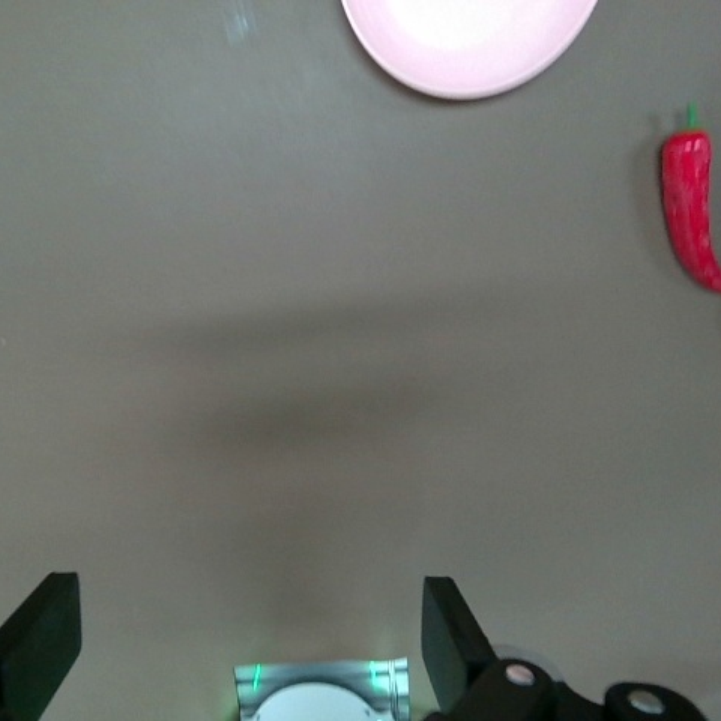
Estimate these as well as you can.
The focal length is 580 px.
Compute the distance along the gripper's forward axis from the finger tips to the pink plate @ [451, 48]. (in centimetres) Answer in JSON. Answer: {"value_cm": 30.8}
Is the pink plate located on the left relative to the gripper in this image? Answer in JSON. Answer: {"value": false}
